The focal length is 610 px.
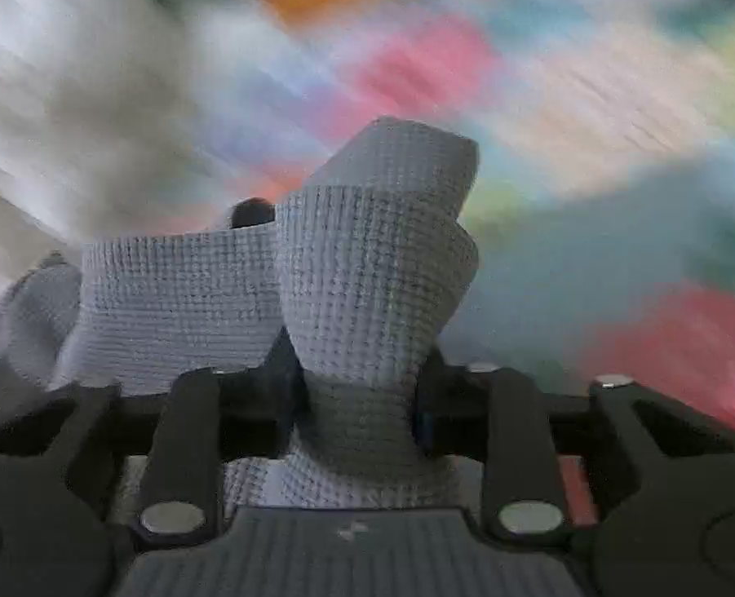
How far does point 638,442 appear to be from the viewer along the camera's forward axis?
75mm

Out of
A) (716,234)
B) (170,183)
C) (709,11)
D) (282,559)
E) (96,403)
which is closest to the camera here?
(282,559)

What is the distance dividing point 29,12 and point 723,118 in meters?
0.591

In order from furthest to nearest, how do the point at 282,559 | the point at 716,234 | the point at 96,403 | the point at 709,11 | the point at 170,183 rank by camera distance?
1. the point at 170,183
2. the point at 709,11
3. the point at 716,234
4. the point at 96,403
5. the point at 282,559

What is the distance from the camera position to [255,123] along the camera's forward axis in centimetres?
46.2

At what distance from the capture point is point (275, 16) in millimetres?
573

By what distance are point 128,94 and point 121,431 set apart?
21.81 inches

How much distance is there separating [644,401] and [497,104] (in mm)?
298

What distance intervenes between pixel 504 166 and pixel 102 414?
27.2 cm

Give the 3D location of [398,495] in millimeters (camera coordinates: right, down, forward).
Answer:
(6, 38, 114)

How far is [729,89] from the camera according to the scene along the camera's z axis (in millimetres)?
281

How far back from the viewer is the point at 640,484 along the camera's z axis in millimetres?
66

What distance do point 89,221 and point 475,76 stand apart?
1.121 ft

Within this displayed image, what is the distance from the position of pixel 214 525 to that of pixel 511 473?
1.40 inches

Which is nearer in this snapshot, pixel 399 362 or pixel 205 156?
pixel 399 362

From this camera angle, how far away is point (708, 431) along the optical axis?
0.251 ft

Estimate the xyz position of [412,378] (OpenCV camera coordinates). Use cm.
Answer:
(0.8, 1.5, 11.1)

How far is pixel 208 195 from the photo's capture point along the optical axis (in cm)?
42.4

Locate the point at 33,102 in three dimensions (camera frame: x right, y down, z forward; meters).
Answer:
(-0.313, -0.177, 0.487)

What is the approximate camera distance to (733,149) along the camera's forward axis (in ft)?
0.839

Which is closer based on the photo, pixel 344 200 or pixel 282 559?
pixel 282 559

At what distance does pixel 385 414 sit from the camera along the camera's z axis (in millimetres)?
111

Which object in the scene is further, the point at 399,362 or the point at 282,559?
the point at 399,362
